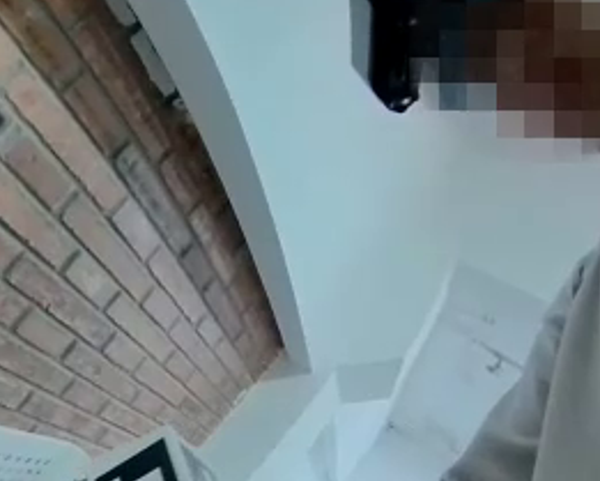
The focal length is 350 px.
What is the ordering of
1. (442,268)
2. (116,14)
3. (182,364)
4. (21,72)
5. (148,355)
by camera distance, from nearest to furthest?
(21,72), (116,14), (148,355), (182,364), (442,268)

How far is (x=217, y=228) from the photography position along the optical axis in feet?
1.544

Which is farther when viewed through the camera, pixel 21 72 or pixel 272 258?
pixel 272 258

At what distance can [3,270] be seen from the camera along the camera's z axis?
22.2 centimetres

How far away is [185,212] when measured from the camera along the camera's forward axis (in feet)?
1.343

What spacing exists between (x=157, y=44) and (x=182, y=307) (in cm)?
32.2

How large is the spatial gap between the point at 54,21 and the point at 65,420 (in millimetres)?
432

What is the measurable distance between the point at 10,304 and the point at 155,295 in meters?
0.189

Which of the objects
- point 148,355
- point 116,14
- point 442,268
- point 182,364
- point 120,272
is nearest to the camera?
point 116,14

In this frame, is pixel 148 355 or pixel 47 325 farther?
pixel 148 355

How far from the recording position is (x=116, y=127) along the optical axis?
0.979 feet

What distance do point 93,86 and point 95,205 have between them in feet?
0.363

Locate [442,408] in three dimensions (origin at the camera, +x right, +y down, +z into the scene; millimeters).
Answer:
(1782, 1804, 4045)

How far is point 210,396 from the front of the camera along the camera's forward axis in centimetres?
61.7

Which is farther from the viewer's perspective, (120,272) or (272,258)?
(272,258)

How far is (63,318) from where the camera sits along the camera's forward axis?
11.38 inches

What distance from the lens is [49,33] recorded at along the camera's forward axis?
222mm

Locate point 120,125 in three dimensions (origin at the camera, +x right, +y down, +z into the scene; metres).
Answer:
(-0.156, -0.117, 0.303)

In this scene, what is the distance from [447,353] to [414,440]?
2381 millimetres

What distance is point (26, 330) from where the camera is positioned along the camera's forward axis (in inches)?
9.92

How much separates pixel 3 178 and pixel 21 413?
26.1 centimetres

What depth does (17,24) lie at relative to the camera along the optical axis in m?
0.197

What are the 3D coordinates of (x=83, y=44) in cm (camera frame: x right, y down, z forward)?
(-15.9, -17.8, 25.1)
